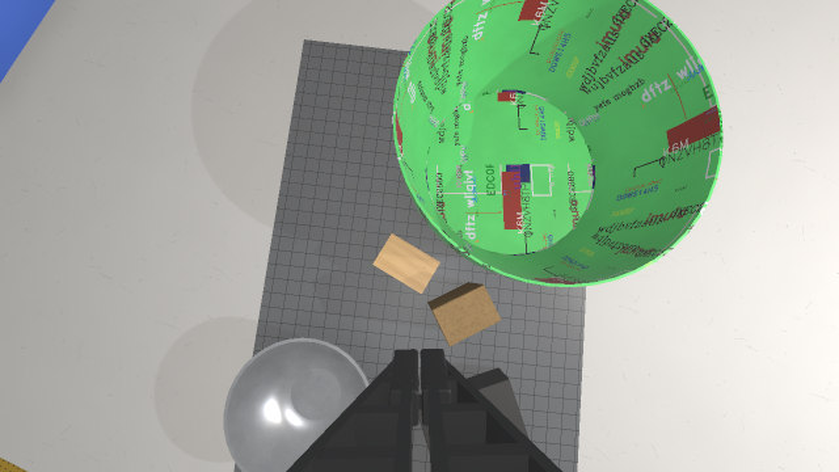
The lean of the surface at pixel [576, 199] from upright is 90°.
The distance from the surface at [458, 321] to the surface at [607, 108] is 27.3 centimetres.
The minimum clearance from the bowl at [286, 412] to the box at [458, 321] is 7.9 centimetres.
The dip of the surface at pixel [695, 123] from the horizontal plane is 87°.
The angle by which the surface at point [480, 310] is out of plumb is 90°.
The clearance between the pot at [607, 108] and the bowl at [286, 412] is 13.4 centimetres.
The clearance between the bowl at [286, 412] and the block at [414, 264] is 8.0 centimetres.
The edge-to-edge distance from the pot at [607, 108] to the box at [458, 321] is 1.3 centimetres.
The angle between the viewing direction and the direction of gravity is 7°.
